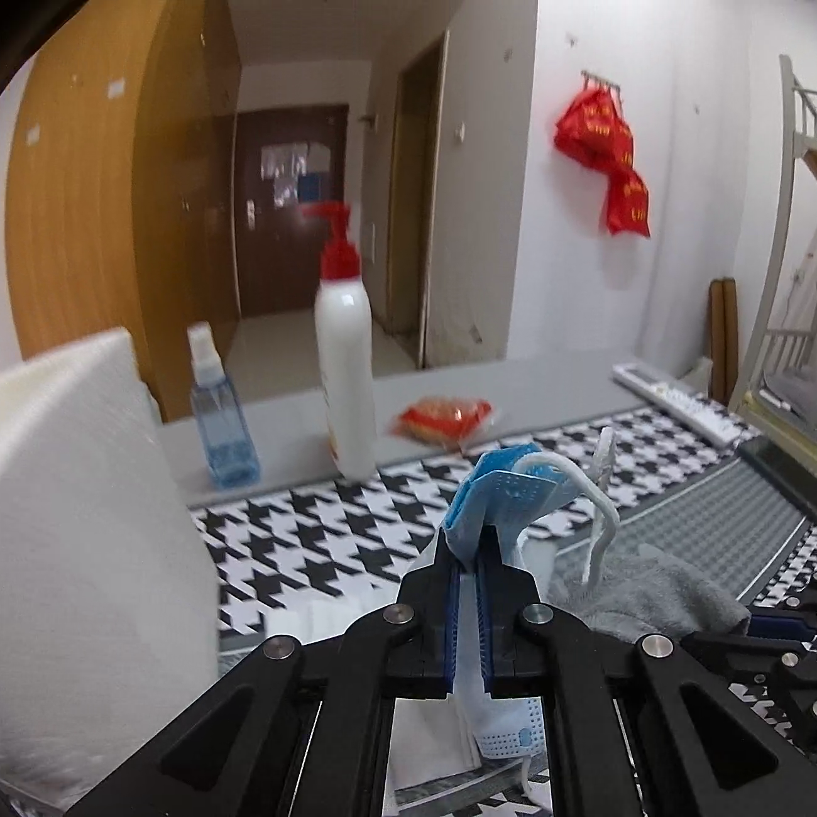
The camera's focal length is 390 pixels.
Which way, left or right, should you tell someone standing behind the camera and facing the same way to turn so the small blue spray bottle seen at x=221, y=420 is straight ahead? left
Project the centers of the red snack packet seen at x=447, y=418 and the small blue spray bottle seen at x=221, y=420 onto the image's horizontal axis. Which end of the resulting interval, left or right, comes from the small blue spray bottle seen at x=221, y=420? left
